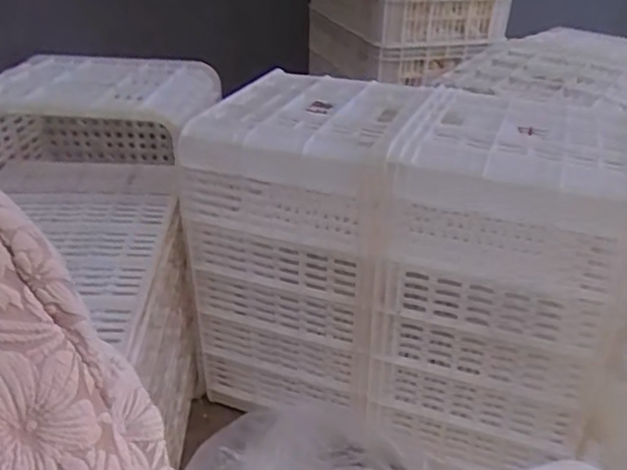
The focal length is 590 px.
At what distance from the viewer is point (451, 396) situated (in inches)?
30.48

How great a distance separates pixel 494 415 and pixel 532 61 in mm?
711

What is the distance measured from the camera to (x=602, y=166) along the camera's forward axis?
2.117 feet

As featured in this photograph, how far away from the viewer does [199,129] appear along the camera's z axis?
0.796m

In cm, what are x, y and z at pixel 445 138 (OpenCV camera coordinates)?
(16.2, -11.8, 71.0)

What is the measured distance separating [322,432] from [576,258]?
461mm

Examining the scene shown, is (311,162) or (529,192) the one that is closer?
(529,192)

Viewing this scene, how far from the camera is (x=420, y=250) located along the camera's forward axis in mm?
689

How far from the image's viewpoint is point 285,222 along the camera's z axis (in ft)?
2.498

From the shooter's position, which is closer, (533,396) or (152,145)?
(533,396)

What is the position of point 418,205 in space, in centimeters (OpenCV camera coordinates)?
(12.0, -3.4, 66.7)

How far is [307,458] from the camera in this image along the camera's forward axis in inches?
31.80

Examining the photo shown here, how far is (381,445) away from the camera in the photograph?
2.692ft

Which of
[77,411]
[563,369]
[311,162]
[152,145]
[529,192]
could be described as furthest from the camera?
[152,145]

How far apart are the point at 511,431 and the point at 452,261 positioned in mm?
260

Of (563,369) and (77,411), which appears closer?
(77,411)

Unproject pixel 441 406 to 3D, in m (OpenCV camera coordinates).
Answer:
(0.174, 0.233, 0.788)

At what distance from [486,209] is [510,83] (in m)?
0.405

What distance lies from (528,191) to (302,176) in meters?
0.285

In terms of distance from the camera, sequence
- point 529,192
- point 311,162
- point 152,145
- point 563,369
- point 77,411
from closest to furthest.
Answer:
1. point 77,411
2. point 529,192
3. point 563,369
4. point 311,162
5. point 152,145

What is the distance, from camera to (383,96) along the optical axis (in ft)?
2.902

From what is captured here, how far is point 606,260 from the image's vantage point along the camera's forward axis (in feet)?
2.014

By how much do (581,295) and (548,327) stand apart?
0.056 m
